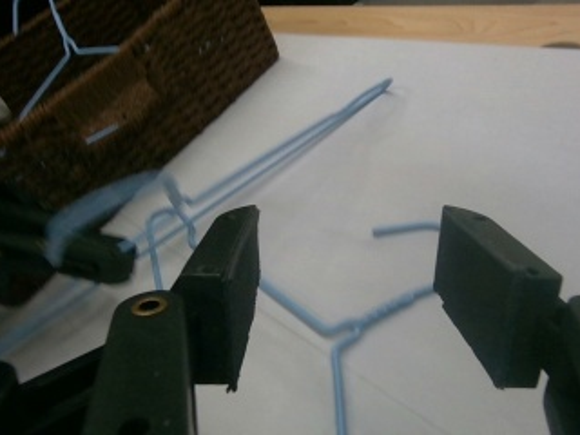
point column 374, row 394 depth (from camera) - 20.2 cm
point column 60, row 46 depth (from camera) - 52.6 cm
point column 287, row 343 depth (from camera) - 24.0 cm
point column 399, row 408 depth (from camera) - 19.4 cm
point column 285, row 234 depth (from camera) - 29.3 cm
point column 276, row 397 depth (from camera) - 22.2 cm
